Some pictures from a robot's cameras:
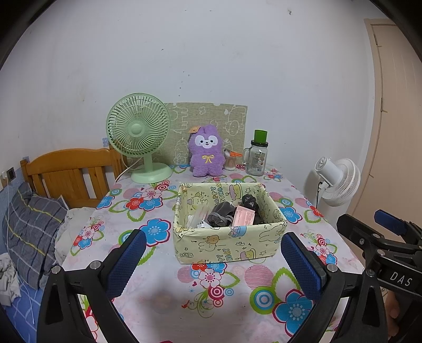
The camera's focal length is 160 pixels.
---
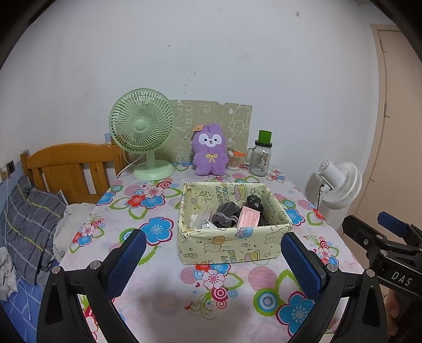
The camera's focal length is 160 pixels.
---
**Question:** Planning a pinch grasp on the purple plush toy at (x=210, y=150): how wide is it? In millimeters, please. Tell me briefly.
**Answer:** That'd be about 139 mm.

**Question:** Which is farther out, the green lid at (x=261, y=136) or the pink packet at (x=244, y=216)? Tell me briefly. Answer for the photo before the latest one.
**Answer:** I'd go with the green lid.

